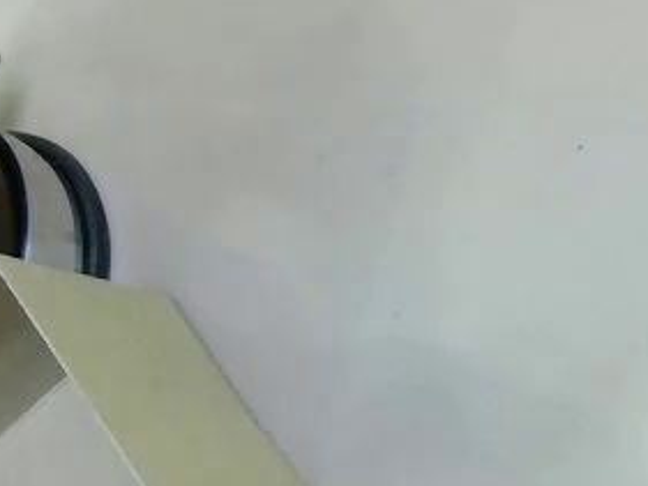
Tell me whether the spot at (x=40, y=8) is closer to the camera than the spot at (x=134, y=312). no
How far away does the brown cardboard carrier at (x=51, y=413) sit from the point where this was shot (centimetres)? 27.3 cm
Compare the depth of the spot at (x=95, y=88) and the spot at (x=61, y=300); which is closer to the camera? the spot at (x=61, y=300)
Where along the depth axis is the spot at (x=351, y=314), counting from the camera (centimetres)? 25.1 cm
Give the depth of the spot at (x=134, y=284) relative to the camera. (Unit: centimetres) 27.4 cm
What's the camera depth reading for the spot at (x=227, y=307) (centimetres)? 26.3 cm
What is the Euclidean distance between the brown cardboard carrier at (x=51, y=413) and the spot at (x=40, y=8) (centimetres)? 15.7 cm
